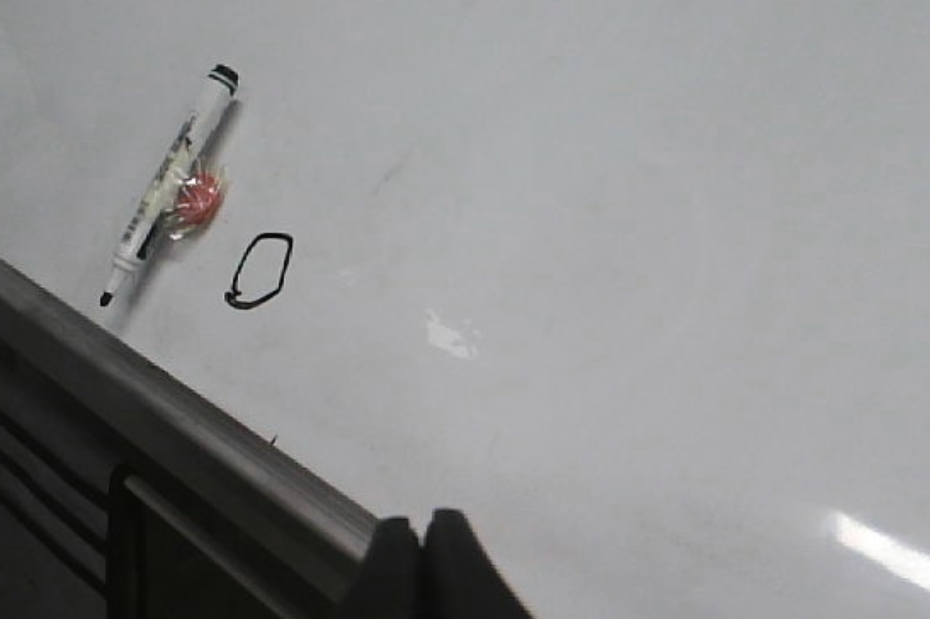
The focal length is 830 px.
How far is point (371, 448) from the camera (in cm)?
35.3
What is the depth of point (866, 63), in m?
0.30
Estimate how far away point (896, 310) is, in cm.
27.3
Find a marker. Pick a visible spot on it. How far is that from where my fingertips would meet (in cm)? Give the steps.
Where the fingertips would meet: at (429, 577), depth ≈ 11.7 cm
Marker: at (136, 242), depth ≈ 42.3 cm
Ahead = object depth - fingertip depth = 42.3 - 11.7 = 30.6 cm
Right of the fingertips ≈ -14.7 cm
Down from the fingertips ≈ -8.7 cm
Total distance = sqrt(ahead^2 + right^2 + down^2) = sqrt(30.6^2 + (-14.7)^2 + (-8.7)^2) = 35.0 cm
